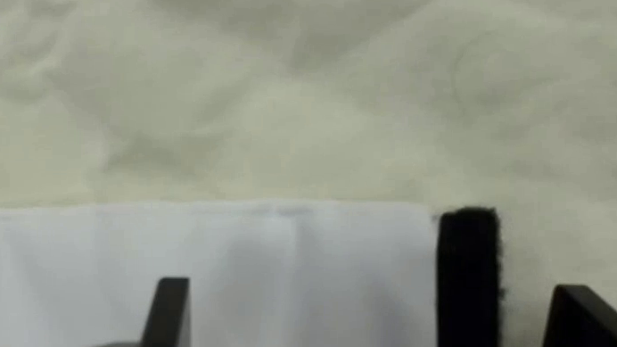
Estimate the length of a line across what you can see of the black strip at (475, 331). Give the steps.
True size ~ 1.5 cm
Endpoints: (436, 331), (499, 331)
Size in the image = 499 - 436 = 63 px
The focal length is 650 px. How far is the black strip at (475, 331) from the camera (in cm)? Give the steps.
Distance = focal length * true size / size in the image = 650 * 1.5 / 63 = 15.5 cm
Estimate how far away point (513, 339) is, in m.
0.17
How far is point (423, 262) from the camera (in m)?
0.17
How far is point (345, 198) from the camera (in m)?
0.18
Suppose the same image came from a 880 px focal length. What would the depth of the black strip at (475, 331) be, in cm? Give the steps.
Distance = focal length * true size / size in the image = 880 * 1.5 / 63 = 21.0 cm
